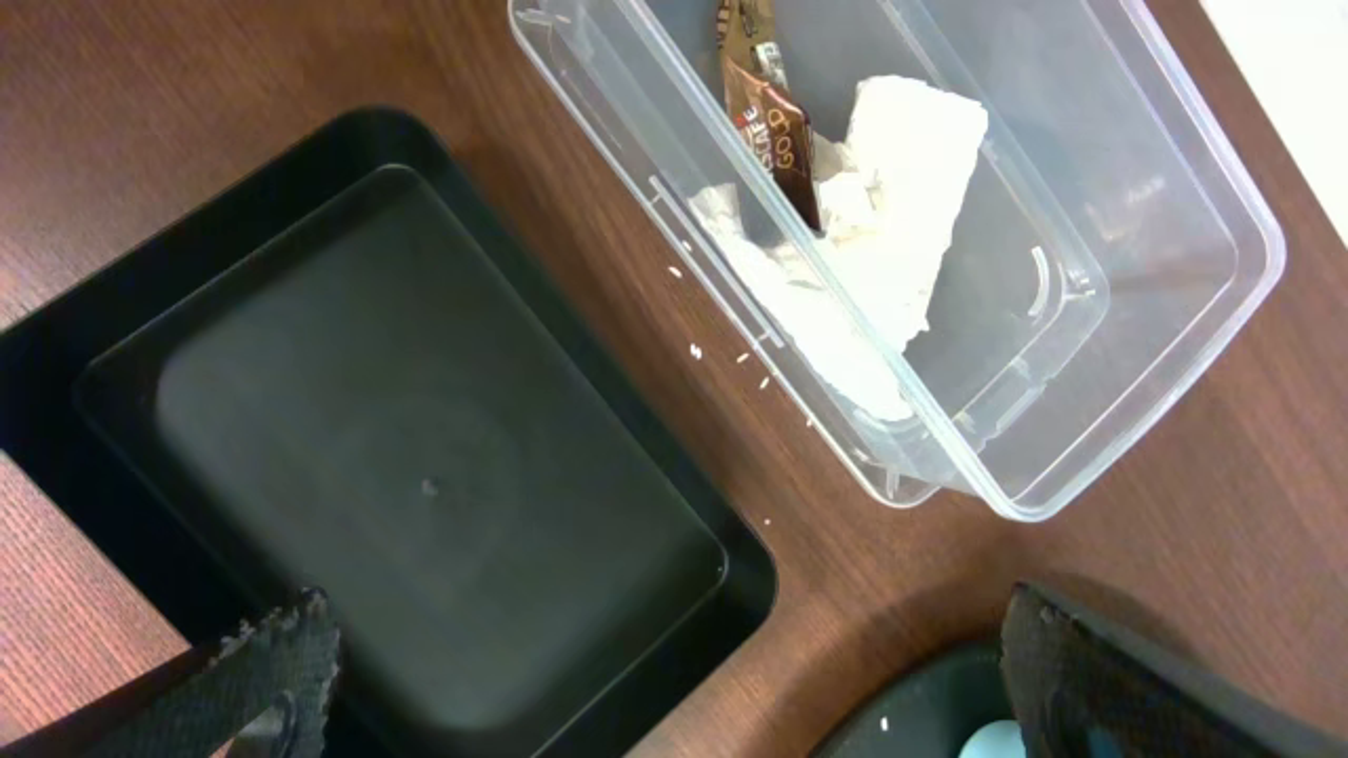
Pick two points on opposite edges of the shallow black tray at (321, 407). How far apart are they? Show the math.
Real span ≈ 19.3 cm
Edge pixels: (194, 638), (582, 328)
Span in the image = sqrt((582 - 194)^2 + (638 - 328)^2) = 497 px
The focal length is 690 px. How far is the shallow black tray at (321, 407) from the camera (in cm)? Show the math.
Depth = focal length * real span / span in the image = 690 * 19.3 / 497 = 26.8 cm
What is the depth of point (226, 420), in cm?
28.8
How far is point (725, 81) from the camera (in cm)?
32.5
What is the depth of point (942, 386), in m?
0.37
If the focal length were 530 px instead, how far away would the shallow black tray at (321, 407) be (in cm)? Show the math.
Depth = focal length * real span / span in the image = 530 * 19.3 / 497 = 20.6 cm
